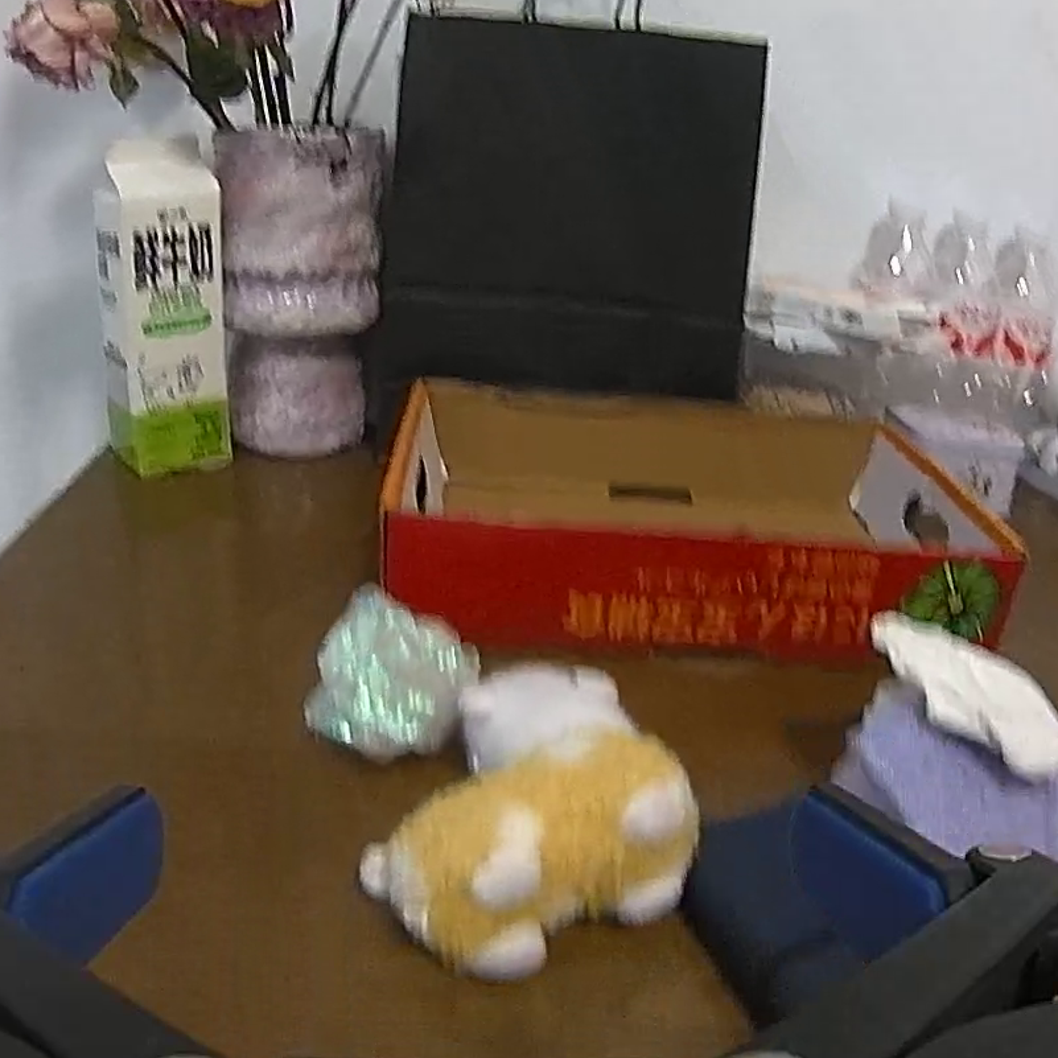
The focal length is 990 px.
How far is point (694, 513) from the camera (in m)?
0.664
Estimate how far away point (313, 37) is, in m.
0.698
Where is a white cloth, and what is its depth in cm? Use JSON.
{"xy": [972, 696], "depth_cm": 33.2}
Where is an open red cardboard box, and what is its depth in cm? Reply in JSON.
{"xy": [695, 584], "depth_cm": 46.0}
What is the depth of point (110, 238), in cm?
61.3
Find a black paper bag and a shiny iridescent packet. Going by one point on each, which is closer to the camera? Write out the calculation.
Black paper bag: at (569, 201), depth ≈ 64.8 cm
Shiny iridescent packet: at (385, 683), depth ≈ 37.3 cm
Comparison: 37.3 < 64.8
Closer to the camera: shiny iridescent packet
